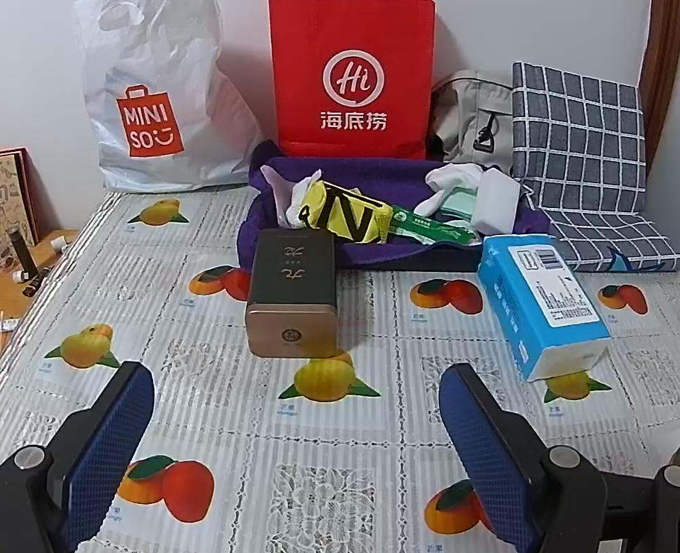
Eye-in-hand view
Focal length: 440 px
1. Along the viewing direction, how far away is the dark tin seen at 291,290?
Approx. 38.5 cm
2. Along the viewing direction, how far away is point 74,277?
Approx. 46.6 cm
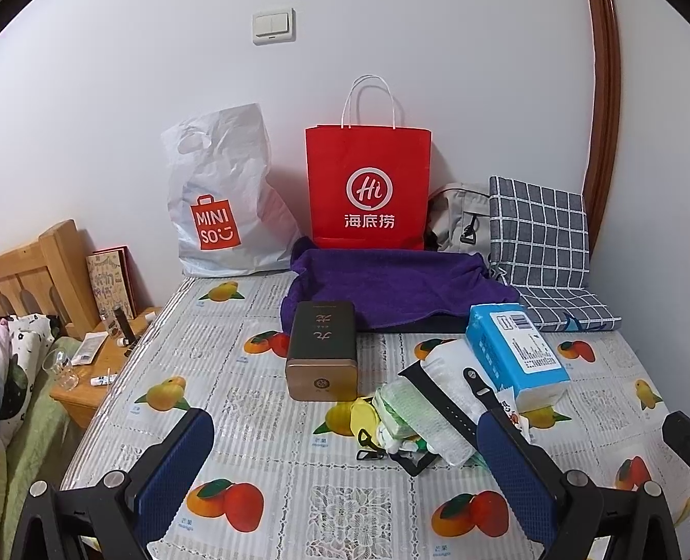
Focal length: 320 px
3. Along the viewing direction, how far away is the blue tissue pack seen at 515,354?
Approx. 34.0 cm
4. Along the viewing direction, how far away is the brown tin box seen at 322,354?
Approx. 34.1 cm
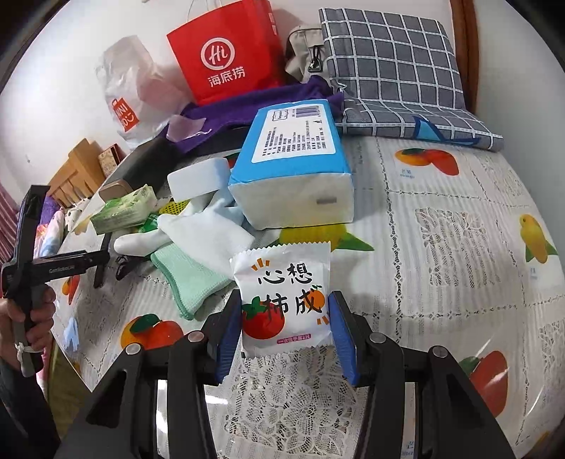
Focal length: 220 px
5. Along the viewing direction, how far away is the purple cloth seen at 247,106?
Approx. 41.4 cm
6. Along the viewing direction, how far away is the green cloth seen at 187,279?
Approx. 15.5 cm
